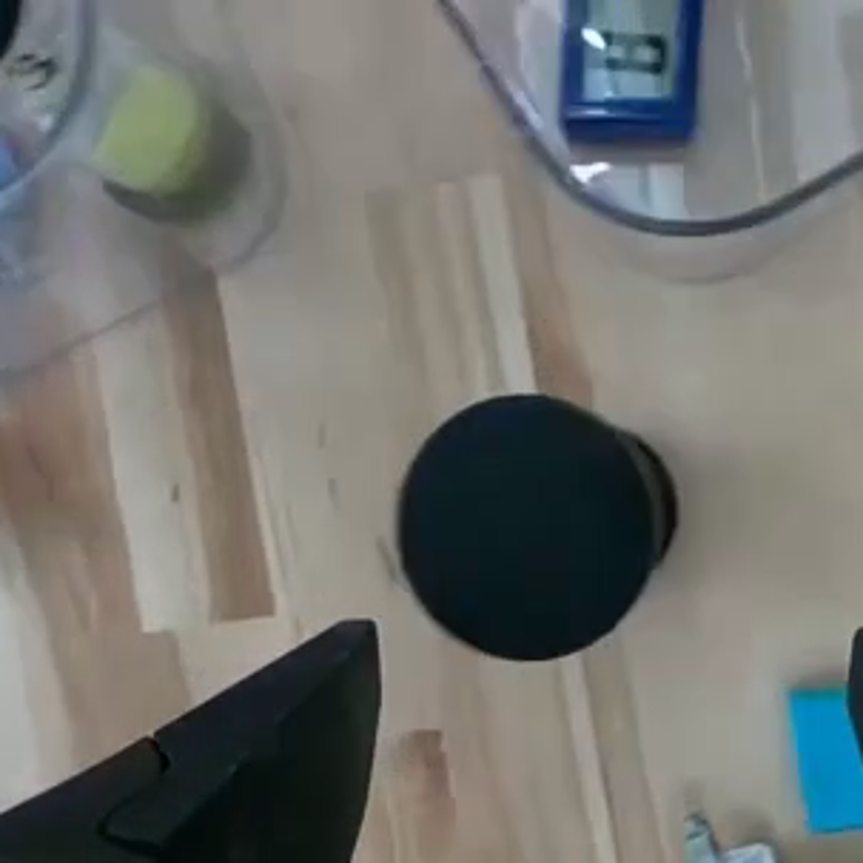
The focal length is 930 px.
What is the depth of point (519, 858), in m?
0.26
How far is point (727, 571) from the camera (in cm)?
25.0
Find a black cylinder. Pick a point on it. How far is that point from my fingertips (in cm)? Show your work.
Where the fingertips would meet: at (615, 680), depth ≈ 11.0 cm
Black cylinder: at (525, 528), depth ≈ 15.7 cm
Ahead = object depth - fingertip depth = 15.7 - 11.0 = 4.7 cm
Right of the fingertips ≈ -1.1 cm
Down from the fingertips ≈ -1.8 cm
Distance = √(ahead² + right² + down²) = √(4.7² + (-1.1)² + (-1.8)²) = 5.2 cm
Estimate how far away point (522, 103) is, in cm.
25.2
